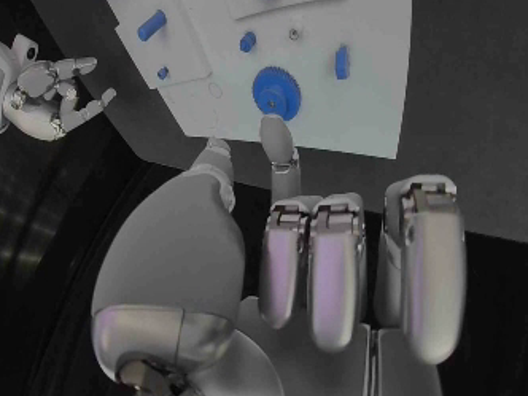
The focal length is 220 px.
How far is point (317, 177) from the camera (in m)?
0.346
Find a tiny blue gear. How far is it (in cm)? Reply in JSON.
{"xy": [274, 88], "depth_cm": 23.6}
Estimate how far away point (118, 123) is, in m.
0.573
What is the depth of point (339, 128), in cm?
25.1
